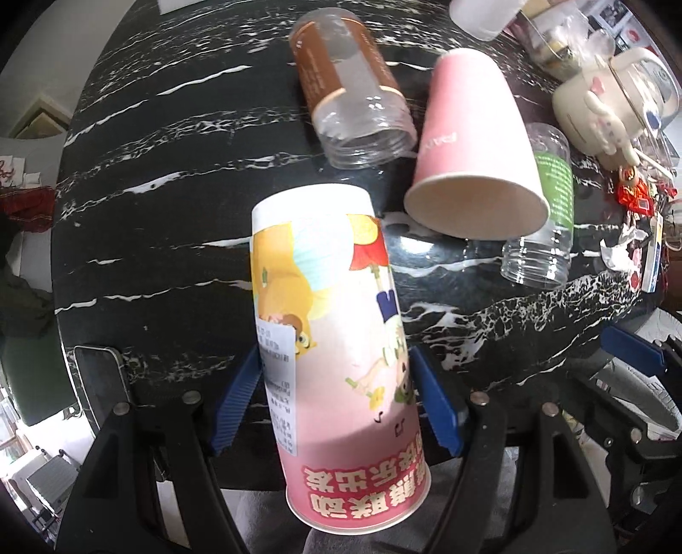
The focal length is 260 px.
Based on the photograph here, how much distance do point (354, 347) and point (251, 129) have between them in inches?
6.65

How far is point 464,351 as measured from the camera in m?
0.183

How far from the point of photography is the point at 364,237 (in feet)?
0.332

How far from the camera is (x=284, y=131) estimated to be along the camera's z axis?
0.558ft

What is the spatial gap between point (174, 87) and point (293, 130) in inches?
5.29

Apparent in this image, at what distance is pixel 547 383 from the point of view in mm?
194

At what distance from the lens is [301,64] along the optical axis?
13.1 centimetres

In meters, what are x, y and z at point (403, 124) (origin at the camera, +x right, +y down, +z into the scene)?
(0.037, -0.083, 0.127)

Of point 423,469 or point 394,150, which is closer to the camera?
point 423,469

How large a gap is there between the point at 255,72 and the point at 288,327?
21.1 centimetres

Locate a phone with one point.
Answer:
[102,383]

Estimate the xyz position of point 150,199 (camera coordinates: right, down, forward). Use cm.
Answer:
(-14.5, -5.7, 16.0)

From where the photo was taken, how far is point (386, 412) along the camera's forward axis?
9.2 centimetres

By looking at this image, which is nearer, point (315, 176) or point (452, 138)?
point (452, 138)

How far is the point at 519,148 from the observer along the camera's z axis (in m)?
0.101

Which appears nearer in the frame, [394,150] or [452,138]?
[452,138]

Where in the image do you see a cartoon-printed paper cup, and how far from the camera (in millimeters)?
(333,341), 91 millimeters

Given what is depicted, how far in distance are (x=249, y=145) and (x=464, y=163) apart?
14.5 cm

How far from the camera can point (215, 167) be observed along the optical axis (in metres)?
0.166
